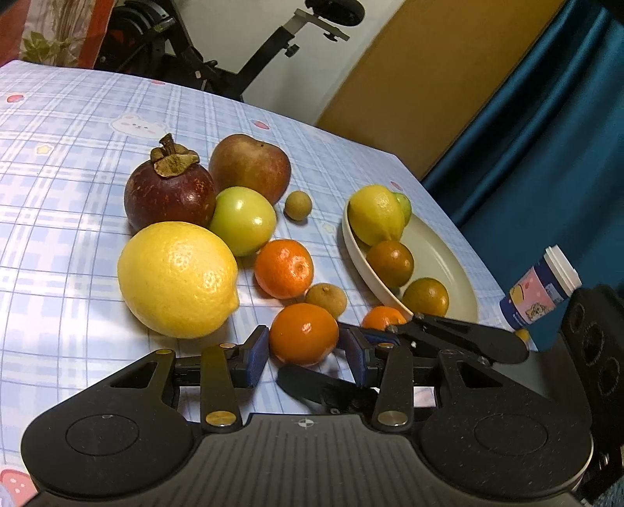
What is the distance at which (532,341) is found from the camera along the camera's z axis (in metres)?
0.412

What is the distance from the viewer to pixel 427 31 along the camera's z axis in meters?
0.454

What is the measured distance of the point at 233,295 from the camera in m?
0.129

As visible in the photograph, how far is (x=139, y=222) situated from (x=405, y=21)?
0.651 metres

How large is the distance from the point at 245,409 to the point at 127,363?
6.1 cm

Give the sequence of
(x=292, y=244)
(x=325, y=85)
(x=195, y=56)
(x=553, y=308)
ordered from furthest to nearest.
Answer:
1. (x=325, y=85)
2. (x=195, y=56)
3. (x=553, y=308)
4. (x=292, y=244)

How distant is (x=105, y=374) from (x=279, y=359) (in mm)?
86

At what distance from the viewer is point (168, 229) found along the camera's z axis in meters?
0.116

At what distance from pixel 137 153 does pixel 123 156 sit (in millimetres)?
14

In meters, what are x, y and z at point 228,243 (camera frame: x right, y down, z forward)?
(-0.051, -0.011, 0.170)

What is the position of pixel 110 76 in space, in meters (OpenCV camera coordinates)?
(-0.282, -0.258, 0.271)

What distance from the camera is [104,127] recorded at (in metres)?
0.203

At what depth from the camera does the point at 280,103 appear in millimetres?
1160

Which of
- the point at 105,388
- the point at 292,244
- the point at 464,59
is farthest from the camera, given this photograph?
the point at 464,59

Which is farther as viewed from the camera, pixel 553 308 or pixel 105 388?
pixel 553 308

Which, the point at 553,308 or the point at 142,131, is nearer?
the point at 142,131

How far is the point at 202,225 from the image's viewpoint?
0.155 metres

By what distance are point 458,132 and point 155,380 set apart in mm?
756

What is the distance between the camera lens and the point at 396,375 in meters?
0.080

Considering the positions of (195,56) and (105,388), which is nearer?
(105,388)

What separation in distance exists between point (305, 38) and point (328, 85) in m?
0.243

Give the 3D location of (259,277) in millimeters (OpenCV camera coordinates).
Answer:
(-32, 9, 175)

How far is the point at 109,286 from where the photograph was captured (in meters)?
0.129
